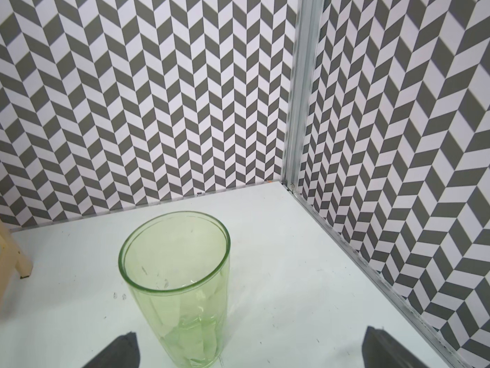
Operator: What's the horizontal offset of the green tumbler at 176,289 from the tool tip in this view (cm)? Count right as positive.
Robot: -3.8
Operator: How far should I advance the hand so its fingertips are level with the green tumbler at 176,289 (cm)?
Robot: 4.6
